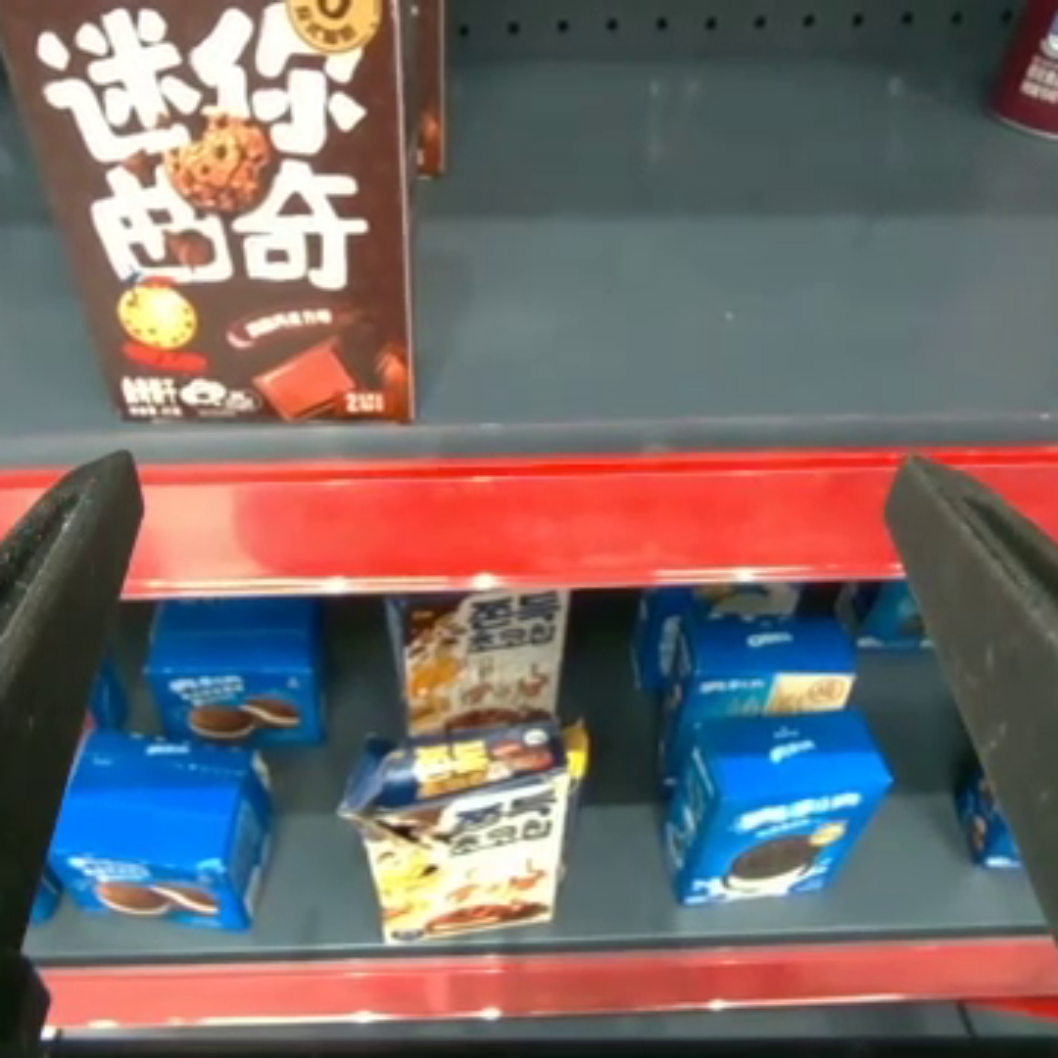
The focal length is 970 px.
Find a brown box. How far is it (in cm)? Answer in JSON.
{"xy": [213, 113], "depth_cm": 24.1}
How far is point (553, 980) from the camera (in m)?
0.614
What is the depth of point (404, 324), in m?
0.274
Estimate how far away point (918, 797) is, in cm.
65.8
